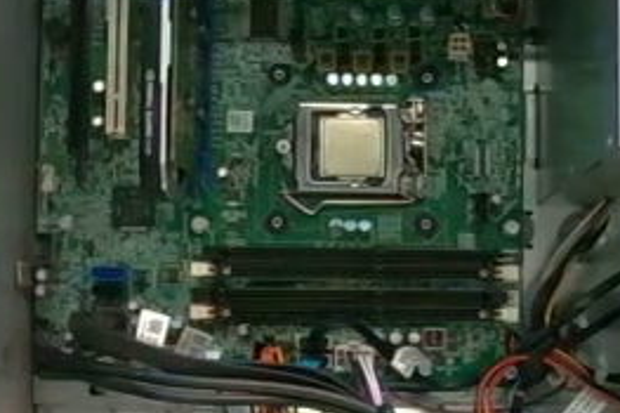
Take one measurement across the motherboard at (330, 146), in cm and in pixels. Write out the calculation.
Physical span ≈ 24.1 cm
Opposite edges: (41, 127), (521, 159)
Apparent span = √((521 − 41)² + (159 − 127)²) = 481 px
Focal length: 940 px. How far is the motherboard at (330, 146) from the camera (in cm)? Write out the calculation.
Depth = focal length × physical span / apparent span = 940 × 24.1 / 481 = 47.1 cm
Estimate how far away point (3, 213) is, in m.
0.425
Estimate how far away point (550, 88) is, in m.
0.454
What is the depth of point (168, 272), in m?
0.463
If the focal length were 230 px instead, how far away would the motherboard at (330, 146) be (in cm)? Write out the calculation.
Depth = focal length × physical span / apparent span = 230 × 24.1 / 481 = 11.5 cm
